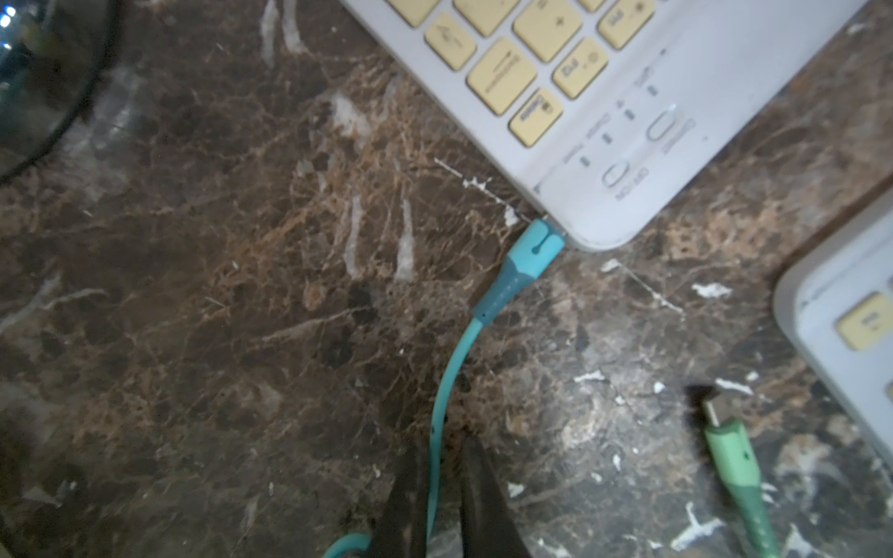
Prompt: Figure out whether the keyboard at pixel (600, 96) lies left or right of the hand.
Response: Right, I think.

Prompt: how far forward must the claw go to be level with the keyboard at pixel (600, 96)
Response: It's 0.035 m.

